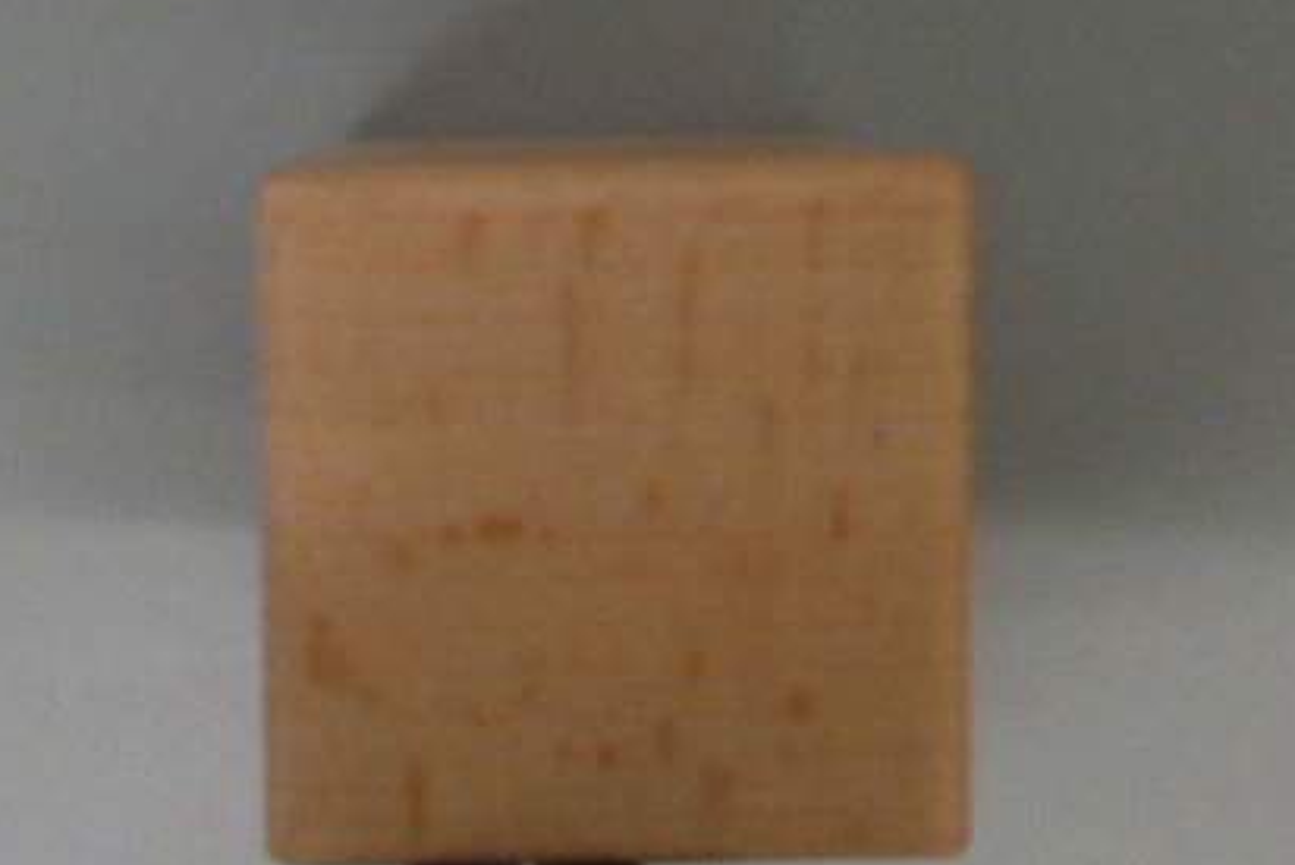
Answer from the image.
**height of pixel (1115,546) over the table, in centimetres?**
0.0 centimetres

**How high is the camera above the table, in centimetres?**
16.0 centimetres

